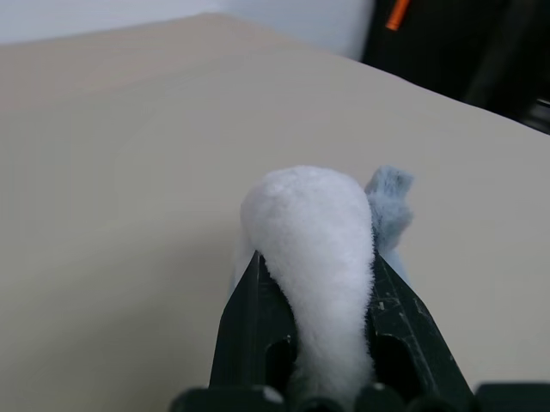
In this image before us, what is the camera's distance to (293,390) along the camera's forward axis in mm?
62

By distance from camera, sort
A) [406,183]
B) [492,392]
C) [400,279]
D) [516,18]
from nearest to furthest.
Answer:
[492,392] < [400,279] < [406,183] < [516,18]

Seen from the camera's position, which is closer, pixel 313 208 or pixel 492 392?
pixel 492 392

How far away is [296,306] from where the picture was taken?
0.064 metres

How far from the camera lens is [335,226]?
0.231 feet

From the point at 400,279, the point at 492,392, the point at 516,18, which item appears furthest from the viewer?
the point at 516,18

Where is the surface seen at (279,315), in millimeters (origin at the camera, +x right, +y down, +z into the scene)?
(1, 20, 62)

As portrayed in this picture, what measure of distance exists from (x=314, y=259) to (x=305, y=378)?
0.070 ft

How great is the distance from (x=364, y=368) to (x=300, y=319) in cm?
1.4

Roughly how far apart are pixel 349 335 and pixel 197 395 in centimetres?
2.8

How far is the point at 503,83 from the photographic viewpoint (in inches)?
34.11

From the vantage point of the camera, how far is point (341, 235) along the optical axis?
7.0 centimetres

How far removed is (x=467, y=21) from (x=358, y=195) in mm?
994

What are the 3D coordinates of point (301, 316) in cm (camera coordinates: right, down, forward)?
(0.5, 2.0, 6.3)

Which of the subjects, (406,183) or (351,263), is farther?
(406,183)

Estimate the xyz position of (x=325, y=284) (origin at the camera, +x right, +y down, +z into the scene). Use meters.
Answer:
(0.010, 0.014, 0.064)

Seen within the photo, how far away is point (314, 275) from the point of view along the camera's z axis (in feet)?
0.214

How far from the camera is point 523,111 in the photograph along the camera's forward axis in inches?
34.80

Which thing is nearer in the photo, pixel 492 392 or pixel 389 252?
pixel 492 392

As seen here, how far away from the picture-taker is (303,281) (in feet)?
0.214

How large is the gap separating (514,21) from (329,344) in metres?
1.027

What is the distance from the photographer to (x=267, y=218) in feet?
0.252
